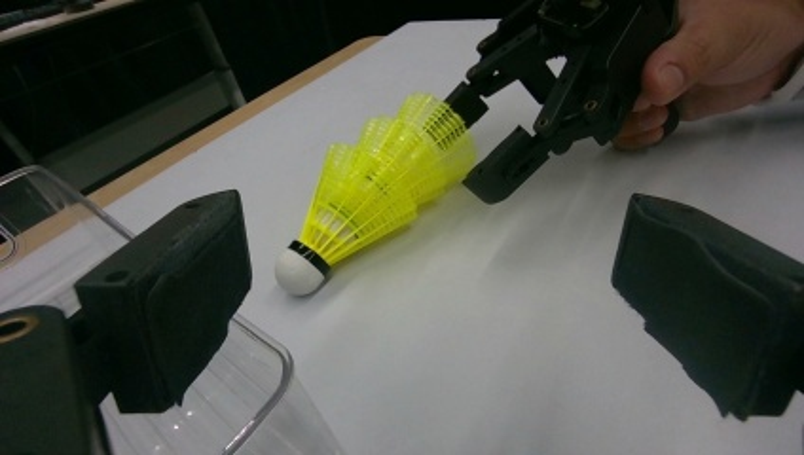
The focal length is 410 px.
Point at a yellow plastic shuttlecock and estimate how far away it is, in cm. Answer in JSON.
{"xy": [385, 175], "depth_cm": 22.8}
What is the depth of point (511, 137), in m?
0.20
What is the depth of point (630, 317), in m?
0.18
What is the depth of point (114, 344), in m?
0.06
